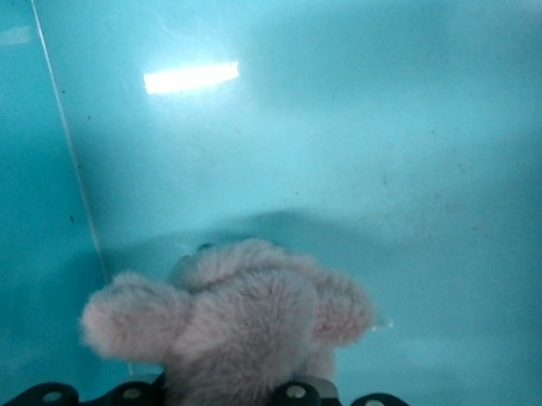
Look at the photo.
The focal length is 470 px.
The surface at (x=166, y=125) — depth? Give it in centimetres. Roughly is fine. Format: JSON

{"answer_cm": 17}

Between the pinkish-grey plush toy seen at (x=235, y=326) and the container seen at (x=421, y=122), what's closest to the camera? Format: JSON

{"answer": "pinkish-grey plush toy"}

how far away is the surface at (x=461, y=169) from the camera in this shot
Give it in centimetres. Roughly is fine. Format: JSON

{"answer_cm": 16}

